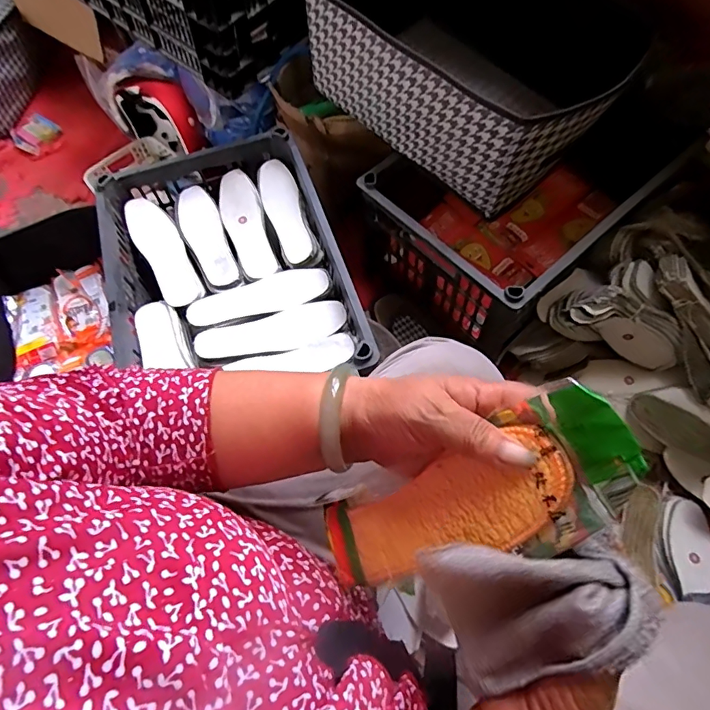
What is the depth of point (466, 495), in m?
0.272
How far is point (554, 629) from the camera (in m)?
0.234
